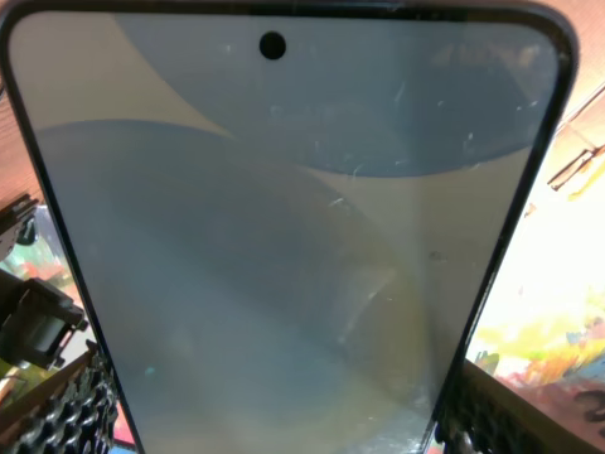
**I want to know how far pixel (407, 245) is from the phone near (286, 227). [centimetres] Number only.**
2.1

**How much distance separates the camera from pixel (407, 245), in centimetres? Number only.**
7.0

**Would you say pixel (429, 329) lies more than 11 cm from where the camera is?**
No

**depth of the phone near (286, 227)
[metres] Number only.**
0.069

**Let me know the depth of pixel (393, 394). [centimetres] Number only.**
8.8

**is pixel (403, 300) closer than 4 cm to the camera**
No

